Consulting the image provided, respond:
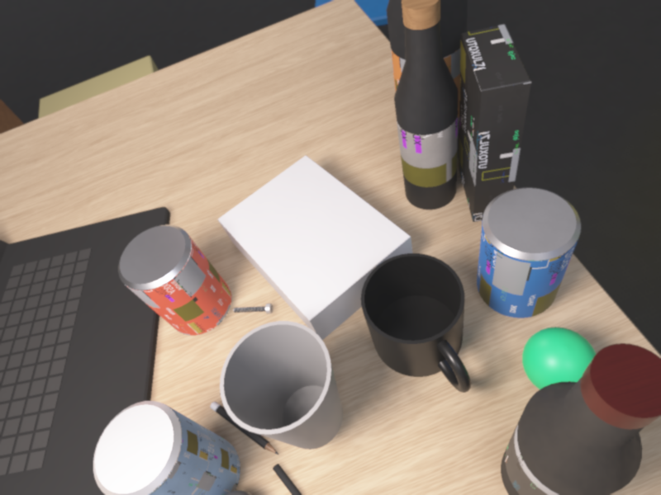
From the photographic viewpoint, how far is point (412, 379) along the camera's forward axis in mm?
433

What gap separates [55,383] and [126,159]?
35.3cm

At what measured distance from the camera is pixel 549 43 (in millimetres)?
1893

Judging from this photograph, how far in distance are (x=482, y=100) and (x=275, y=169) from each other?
0.318m

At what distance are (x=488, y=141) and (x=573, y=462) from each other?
277 millimetres

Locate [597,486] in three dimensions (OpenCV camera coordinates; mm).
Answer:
(135, 121, 236)

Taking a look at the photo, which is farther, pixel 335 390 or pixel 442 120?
pixel 442 120

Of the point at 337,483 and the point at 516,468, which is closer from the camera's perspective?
the point at 516,468

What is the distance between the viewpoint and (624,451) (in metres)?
0.220

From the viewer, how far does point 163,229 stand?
1.492 ft

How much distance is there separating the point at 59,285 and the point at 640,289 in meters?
1.352

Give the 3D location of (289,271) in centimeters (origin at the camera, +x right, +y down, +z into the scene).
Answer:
(-4.1, 2.5, 46.9)

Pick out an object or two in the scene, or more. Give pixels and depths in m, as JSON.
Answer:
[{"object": "bottle", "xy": [586, 427], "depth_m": 0.209}, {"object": "bolt", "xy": [258, 308], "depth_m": 0.502}, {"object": "ball", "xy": [556, 356], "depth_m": 0.364}, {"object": "pencil", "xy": [251, 436], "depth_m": 0.427}]

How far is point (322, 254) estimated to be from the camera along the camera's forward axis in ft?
1.550

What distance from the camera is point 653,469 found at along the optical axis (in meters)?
0.356

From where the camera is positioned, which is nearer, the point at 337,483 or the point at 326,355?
the point at 326,355

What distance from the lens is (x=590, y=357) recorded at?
36.4 cm

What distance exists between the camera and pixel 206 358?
1.607ft
